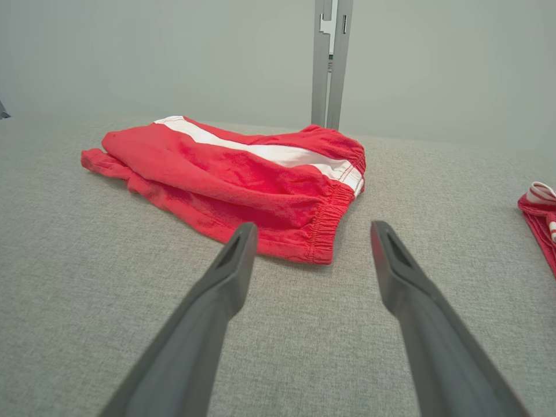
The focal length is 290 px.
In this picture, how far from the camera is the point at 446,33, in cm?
56.9 cm.
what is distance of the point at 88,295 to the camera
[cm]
Its depth is about 21.7 cm.
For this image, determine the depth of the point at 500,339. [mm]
Approximately 176 mm.
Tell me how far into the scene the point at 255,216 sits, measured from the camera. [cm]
Maybe 23.7 cm.
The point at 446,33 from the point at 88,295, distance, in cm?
Around 75.4 cm.
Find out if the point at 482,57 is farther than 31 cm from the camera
yes
